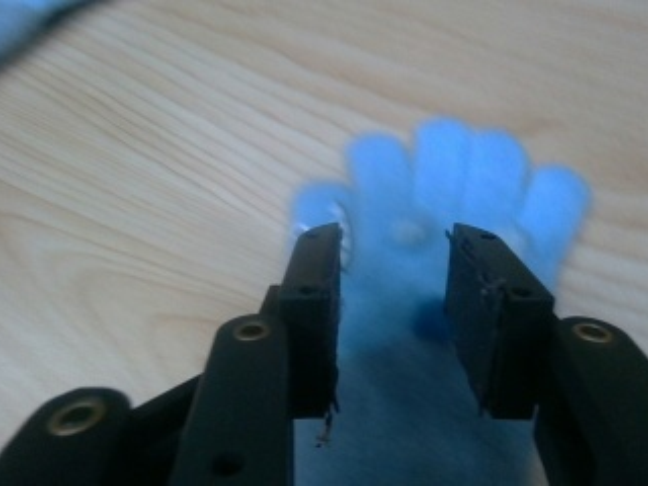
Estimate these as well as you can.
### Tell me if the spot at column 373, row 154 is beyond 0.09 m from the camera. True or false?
true

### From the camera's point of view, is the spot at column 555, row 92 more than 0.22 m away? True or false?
false

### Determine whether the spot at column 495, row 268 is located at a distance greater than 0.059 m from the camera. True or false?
true

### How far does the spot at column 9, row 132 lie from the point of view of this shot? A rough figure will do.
roughly 0.18 m

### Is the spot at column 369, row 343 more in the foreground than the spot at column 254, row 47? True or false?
true

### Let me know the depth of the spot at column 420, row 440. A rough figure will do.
roughly 0.11 m

